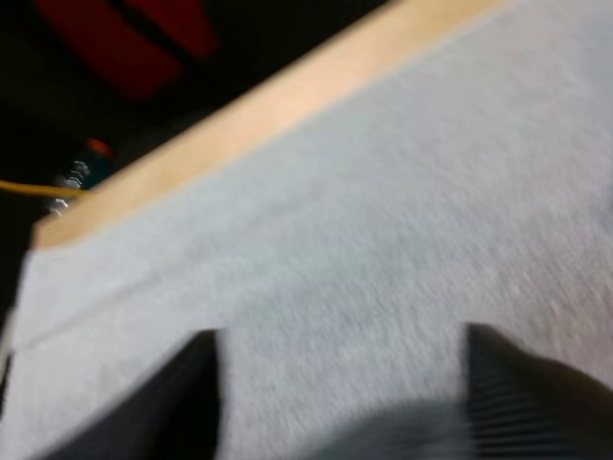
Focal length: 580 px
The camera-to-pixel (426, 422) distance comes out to 27.1 centimetres.
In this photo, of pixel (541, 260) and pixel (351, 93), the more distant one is pixel (351, 93).
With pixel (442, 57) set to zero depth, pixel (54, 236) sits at 24.5 centimetres.
